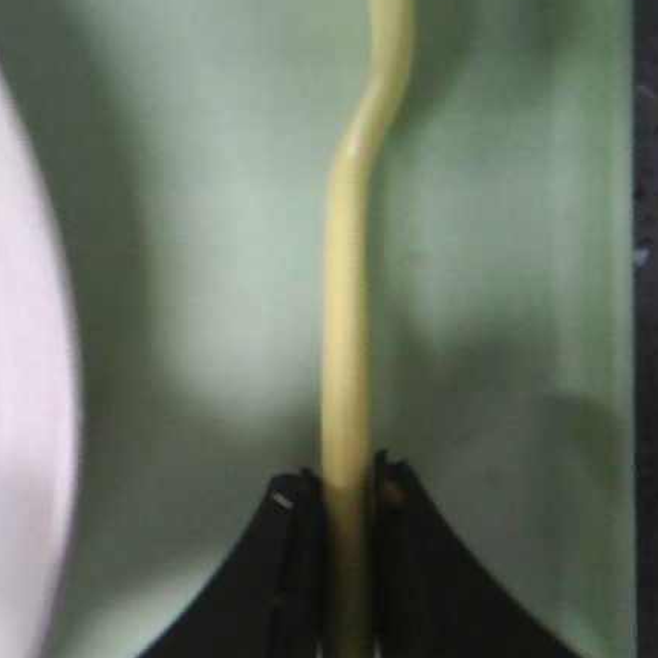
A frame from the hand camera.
Move the jaws to point at the small pale-yellow plastic fork at pixel <346, 449>: how far each way?
left by 0.1 centimeters, then up by 1.3 centimeters
